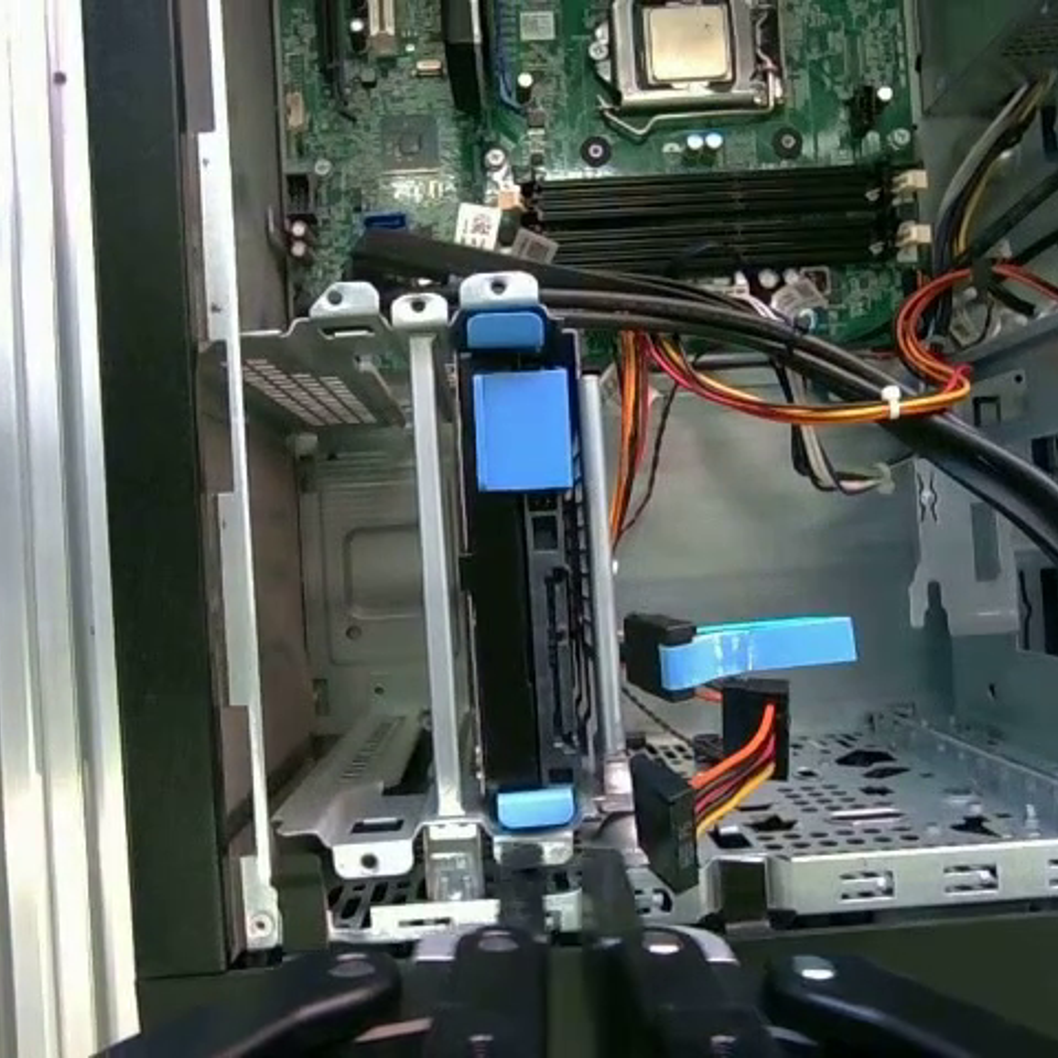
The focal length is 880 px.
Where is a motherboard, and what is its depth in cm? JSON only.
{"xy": [710, 142], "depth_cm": 33.1}
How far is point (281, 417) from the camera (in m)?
0.299
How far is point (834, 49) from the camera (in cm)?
33.7
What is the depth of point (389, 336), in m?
0.203
